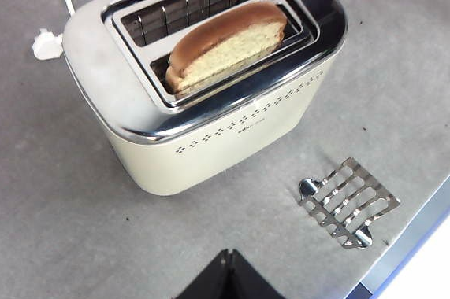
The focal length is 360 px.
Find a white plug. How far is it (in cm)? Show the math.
Location: (46, 43)
Opposite edges: (47, 31), (47, 60)
Span in the image = 60 - 31 = 29 px
Actual span ~ 3.8 cm
Distance from the camera = focal length * actual span / span in the image = 360 * 3.8 / 29 = 47.2 cm
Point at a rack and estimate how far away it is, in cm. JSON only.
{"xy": [349, 201], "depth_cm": 47.6}
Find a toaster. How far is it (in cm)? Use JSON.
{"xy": [208, 94], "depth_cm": 29.8}
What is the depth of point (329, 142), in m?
0.50
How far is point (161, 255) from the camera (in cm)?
43.3
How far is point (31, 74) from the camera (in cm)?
49.1
